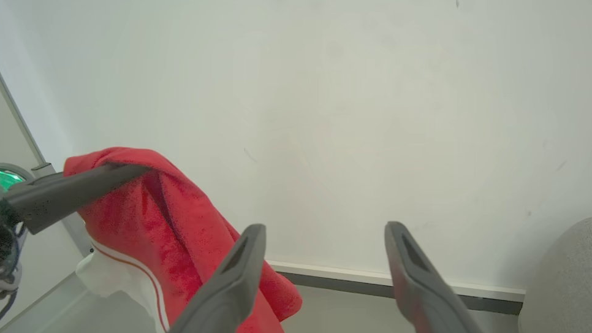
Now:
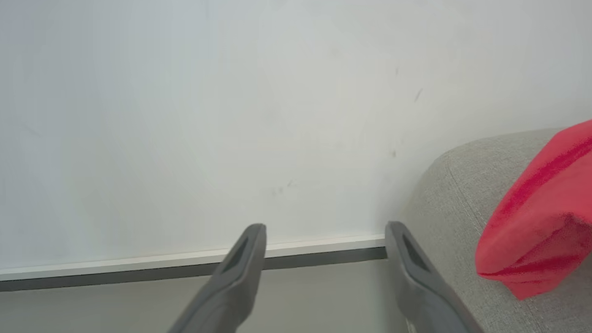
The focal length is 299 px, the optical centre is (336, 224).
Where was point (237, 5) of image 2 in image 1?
[421, 94]
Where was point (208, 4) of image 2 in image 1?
[401, 93]
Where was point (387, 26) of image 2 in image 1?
[540, 113]
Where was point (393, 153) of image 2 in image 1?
[529, 213]
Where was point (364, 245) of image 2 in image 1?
[482, 294]
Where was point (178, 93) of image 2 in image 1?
[361, 150]
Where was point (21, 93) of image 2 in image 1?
[256, 140]
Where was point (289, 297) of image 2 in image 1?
[406, 326]
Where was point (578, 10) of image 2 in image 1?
out of view
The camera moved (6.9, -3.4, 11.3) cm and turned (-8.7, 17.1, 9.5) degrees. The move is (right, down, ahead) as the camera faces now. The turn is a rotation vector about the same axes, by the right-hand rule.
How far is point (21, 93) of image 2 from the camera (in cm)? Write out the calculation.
In image 1: (256, 140)
Lens distortion: too large to triangulate
Depth ≈ 38.3 cm
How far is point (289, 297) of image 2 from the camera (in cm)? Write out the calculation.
In image 1: (406, 326)
Lens distortion: small
With the camera's turn undone = (406, 326) rotated by (8.7, -17.1, -9.5) degrees = (326, 270)
Shift in x = 326 - 289 = 37 px
Pixels from centre = 326 - 336 = -10 px
Depth = (focal length · move right - pixels from centre · move ahead) / shift = (299 · 6.9 - (-10) · 11.3) / 37 = (2063.1 - (-113)) / 37 = 2176.1 / 37 = 58.8 cm
